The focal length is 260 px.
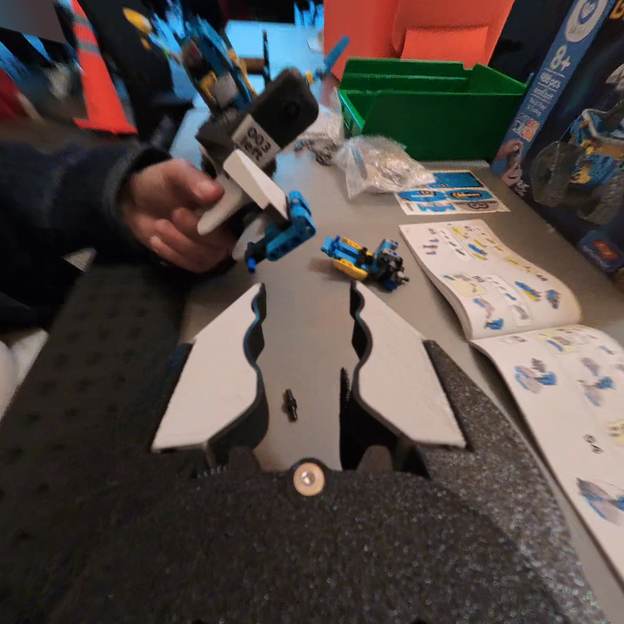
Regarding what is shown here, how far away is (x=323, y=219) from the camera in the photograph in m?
0.364

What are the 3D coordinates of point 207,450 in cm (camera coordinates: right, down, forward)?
(-2.5, 3.3, 6.2)

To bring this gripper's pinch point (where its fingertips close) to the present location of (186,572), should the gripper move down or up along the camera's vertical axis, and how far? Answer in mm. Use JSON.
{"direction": "down", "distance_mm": 55}

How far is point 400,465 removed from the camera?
6.6 centimetres

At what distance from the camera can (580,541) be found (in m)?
0.170

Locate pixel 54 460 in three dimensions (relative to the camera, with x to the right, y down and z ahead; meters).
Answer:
(-0.157, 0.091, 0.160)

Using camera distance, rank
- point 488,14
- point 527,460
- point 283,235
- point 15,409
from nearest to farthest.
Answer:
point 527,460
point 283,235
point 15,409
point 488,14

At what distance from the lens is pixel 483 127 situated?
0.452m

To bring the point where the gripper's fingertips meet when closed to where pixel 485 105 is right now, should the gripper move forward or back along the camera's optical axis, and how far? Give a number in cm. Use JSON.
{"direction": "forward", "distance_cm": 26.8}

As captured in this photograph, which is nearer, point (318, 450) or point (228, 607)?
point (228, 607)

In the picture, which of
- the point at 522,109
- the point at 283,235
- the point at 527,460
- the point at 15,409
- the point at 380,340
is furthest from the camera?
the point at 522,109

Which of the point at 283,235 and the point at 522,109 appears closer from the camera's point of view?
the point at 283,235

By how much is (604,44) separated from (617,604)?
1.688 ft

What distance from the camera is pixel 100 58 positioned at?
67.63 inches

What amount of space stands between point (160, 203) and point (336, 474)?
25.2 centimetres

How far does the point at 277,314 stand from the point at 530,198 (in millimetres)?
441

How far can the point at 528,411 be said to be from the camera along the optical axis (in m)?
0.209

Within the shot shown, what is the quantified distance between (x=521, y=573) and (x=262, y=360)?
0.676 ft

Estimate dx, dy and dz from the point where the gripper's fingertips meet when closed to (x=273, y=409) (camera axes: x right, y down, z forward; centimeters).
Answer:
(-3.0, 9.2, 5.5)

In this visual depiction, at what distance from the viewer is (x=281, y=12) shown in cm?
217.8

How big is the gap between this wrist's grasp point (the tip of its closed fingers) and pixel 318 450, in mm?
124

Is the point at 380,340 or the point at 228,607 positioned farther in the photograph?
the point at 380,340

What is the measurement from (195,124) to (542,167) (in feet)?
2.013

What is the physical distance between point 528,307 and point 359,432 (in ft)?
0.919

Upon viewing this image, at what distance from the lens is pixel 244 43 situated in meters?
1.023

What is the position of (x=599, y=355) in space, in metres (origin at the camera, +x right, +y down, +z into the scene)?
(0.260, 0.039, 0.237)

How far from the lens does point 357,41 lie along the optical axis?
1.890 feet
